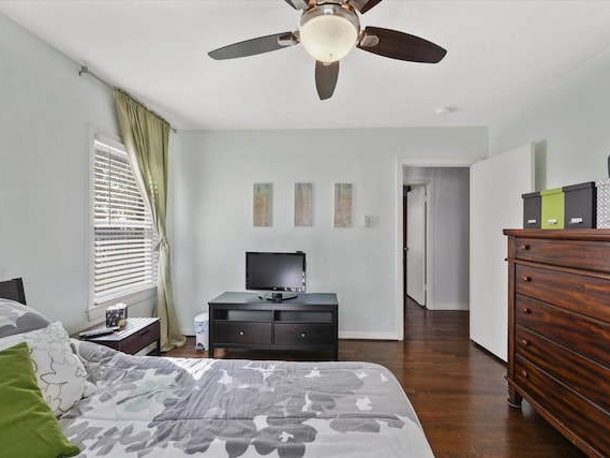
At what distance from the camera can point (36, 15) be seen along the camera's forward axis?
6.01 ft

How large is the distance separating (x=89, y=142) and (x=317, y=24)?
215 cm

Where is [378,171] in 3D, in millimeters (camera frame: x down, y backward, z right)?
(-689, -3583, 889)

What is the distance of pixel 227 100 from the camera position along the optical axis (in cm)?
287

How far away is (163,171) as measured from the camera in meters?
3.36

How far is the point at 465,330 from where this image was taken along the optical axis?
3842mm

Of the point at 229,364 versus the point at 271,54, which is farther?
the point at 271,54

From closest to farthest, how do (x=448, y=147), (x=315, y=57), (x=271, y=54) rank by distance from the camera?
(x=315, y=57), (x=271, y=54), (x=448, y=147)

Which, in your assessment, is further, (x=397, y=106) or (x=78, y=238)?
(x=397, y=106)

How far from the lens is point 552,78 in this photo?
2.35 m

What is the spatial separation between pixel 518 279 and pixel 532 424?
3.22ft

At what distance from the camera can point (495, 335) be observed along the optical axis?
3.01 metres

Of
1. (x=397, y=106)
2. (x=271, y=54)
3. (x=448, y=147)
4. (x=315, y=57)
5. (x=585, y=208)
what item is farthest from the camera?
(x=448, y=147)

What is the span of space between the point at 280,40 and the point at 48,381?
1737 millimetres

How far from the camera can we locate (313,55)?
1391mm

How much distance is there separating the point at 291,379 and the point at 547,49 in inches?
103

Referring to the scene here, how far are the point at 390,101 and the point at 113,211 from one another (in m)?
2.72

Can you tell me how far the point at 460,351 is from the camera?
321 centimetres

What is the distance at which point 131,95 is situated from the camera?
288 centimetres

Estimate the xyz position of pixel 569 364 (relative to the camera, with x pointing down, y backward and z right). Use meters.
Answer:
(0.76, -1.64, 1.50)

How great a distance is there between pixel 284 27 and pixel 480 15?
1113 mm

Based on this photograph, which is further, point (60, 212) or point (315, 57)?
point (60, 212)

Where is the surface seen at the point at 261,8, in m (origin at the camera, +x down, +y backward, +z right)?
(-1.19, -1.66, -0.23)
